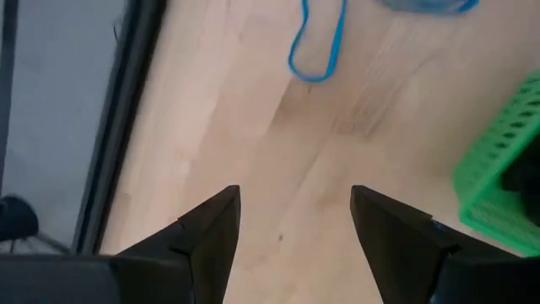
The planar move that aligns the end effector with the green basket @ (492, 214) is 0.14 m to the right and 0.05 m down.
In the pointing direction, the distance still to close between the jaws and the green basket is 0.06 m.
